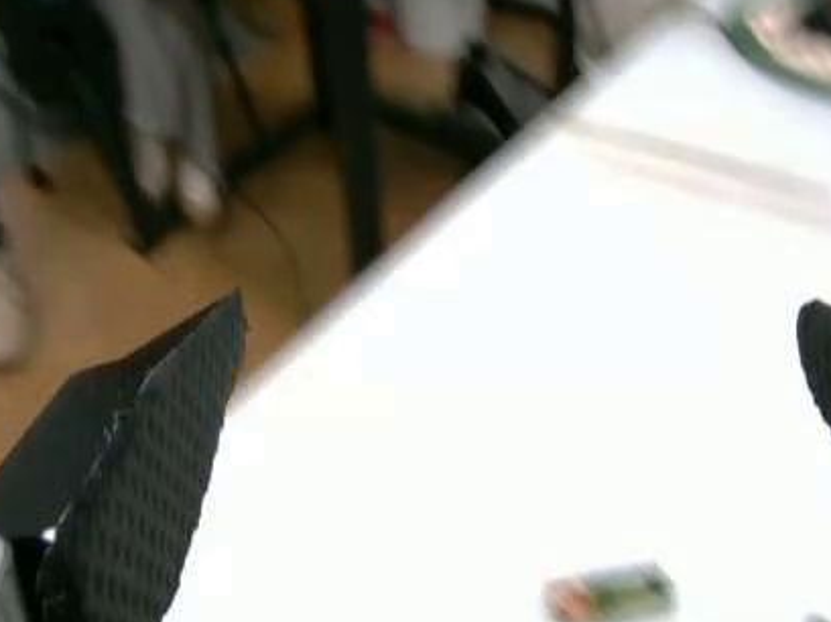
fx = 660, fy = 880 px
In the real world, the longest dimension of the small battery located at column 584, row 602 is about 1.9 in.
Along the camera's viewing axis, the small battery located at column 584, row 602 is 10.0 in out.
